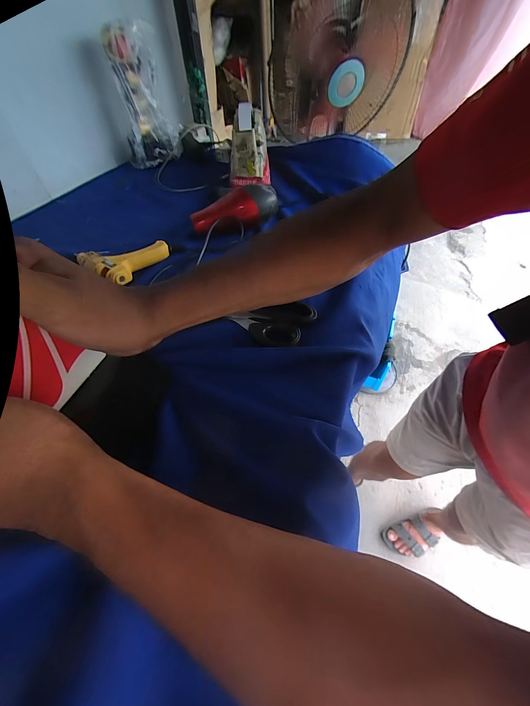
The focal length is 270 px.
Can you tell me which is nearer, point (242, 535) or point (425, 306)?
point (242, 535)

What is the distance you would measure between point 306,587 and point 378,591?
3.4cm

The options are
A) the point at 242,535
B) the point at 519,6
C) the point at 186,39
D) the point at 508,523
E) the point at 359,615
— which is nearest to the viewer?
the point at 359,615

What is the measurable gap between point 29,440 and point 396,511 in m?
1.219

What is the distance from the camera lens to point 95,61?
535mm

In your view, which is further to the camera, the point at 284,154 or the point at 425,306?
the point at 425,306

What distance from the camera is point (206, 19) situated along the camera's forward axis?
41.64 inches

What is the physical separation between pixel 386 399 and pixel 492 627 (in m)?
1.261

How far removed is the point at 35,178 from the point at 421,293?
1.783 meters

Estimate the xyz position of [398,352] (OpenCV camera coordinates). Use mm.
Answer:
(703, -3, 1436)

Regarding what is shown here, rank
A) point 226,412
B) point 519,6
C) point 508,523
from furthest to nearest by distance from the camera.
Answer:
point 519,6
point 508,523
point 226,412

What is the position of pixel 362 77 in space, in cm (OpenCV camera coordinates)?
(25.5, -72.1, 71.2)

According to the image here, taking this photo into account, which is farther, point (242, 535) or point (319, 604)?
point (242, 535)

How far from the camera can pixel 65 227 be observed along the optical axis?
495mm

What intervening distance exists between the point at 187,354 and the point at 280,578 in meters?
0.224

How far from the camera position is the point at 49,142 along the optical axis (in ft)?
1.785

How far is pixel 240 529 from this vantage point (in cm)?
13.9

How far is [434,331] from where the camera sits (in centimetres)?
151.8

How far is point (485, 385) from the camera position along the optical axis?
0.449 m

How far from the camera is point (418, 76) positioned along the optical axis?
1643 millimetres

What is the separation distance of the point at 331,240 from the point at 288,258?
0.140ft

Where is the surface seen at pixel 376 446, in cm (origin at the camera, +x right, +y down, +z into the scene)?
(31.3, 26.1, 76.0)

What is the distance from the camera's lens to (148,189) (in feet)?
1.889
